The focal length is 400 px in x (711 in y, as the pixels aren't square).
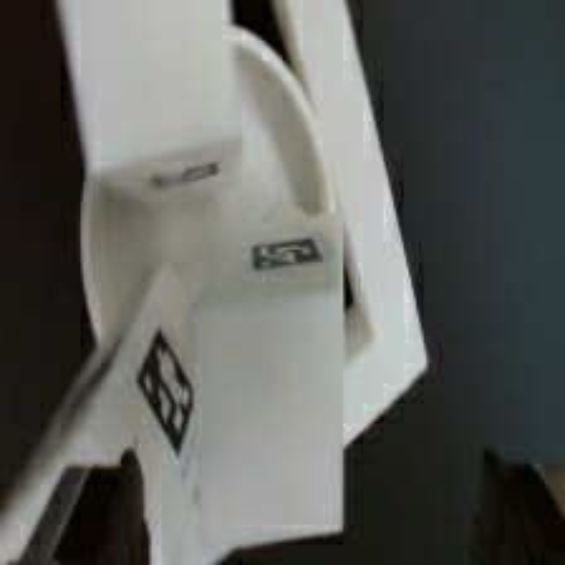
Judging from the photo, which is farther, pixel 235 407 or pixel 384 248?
pixel 384 248

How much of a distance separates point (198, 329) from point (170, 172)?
1.35 inches

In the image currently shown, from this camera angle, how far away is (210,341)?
0.089m

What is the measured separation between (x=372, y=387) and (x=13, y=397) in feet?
0.544

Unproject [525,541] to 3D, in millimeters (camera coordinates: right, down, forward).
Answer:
(41, 25, 68)

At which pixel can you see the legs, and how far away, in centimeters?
[253, 329], 8.9 centimeters

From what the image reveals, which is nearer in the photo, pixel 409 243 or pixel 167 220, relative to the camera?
pixel 167 220

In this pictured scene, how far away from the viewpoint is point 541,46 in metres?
0.201

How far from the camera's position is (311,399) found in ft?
0.305

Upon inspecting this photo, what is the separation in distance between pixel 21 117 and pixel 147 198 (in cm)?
6.9

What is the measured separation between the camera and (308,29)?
0.151m

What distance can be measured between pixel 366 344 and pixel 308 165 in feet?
0.168

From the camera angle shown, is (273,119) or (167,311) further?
(273,119)

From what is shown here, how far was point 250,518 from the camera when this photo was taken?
95 millimetres

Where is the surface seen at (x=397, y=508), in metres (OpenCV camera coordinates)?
(0.064, 0.074, 0.229)

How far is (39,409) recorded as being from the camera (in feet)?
0.619

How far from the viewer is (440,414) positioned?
0.224 meters

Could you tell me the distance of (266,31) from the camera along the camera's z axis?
6.96 inches
